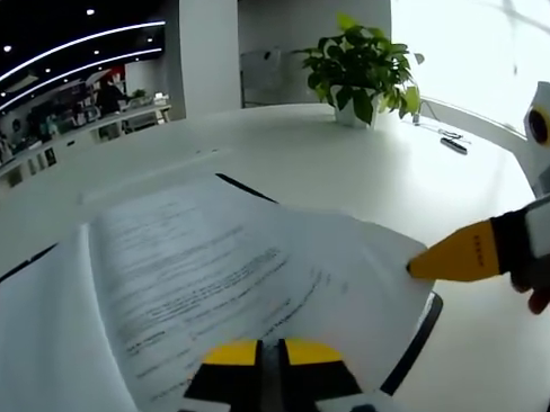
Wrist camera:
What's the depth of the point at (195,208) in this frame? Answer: 0.242 m.
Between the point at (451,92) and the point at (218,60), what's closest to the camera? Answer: The point at (451,92).
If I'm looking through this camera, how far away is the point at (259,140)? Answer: 0.512 m.
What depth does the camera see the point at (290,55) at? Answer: 2.606 m.
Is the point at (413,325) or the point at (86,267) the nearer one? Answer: The point at (413,325).
